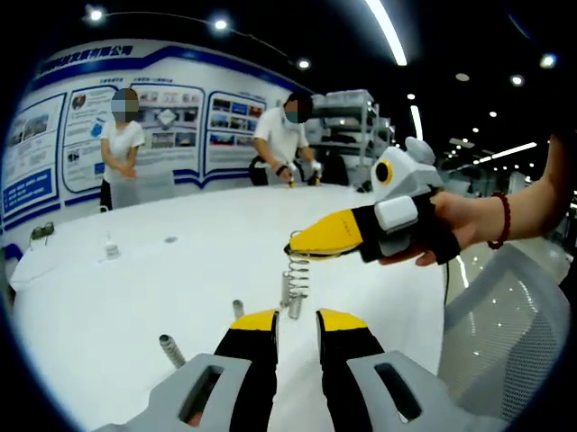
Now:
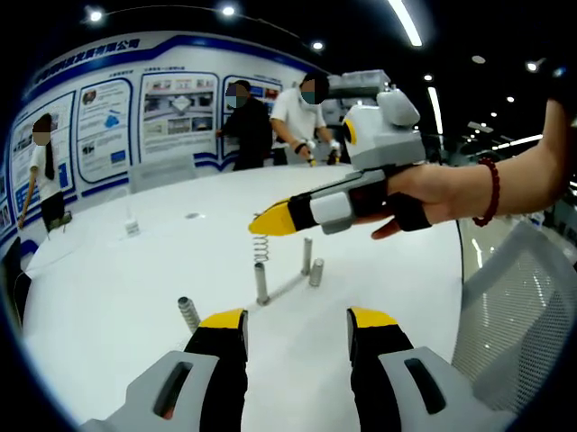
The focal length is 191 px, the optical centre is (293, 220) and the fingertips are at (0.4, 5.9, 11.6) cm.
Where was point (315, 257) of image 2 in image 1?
[293, 289]
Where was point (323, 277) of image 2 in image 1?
[302, 309]
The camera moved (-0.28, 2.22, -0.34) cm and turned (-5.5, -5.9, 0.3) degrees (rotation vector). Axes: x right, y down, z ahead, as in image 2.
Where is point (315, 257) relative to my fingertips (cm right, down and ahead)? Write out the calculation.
Match in image 1: (293, 289)
Lens distortion: too large to triangulate
Depth ≈ 31.8 cm
Right of the camera ≈ 3.8 cm
Down from the camera ≈ 6.3 cm
From the fingertips = (right, down, depth) − fingertips = (3.8, 6.3, 31.8) − (0.4, 5.9, 11.6) = (3.4, 0.4, 20.2) cm
Between the fingers? no
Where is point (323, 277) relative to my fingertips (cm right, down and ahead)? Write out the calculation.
Match in image 1: (302, 309)
Lens distortion: too large to triangulate
Depth ≈ 27.1 cm
Right of the camera ≈ 4.4 cm
Down from the camera ≈ 8.3 cm
From the fingertips = (right, down, depth) − fingertips = (4.4, 8.3, 27.1) − (0.4, 5.9, 11.6) = (4.0, 2.4, 15.5) cm
Between the fingers? no
